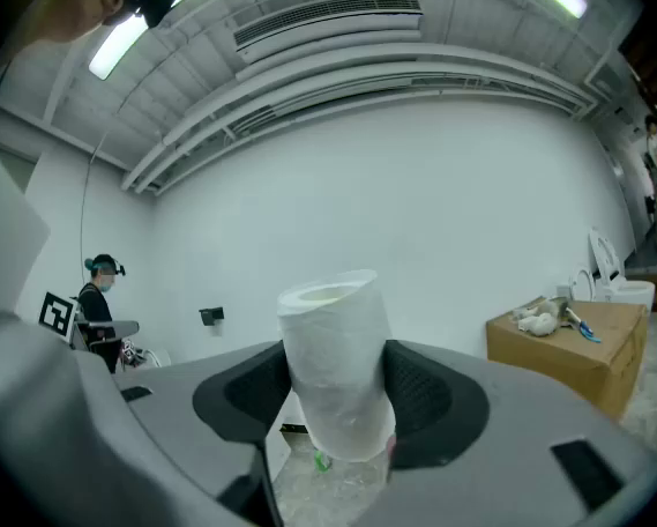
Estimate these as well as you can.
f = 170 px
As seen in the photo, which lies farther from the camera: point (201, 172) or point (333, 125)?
Point (201, 172) is further.
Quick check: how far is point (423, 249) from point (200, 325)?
They're about 1.93 m apart.
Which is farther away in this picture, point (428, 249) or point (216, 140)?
The more distant is point (216, 140).
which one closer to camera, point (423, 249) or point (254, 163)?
I'd say point (423, 249).
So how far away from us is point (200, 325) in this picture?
Roughly 1.36 m.
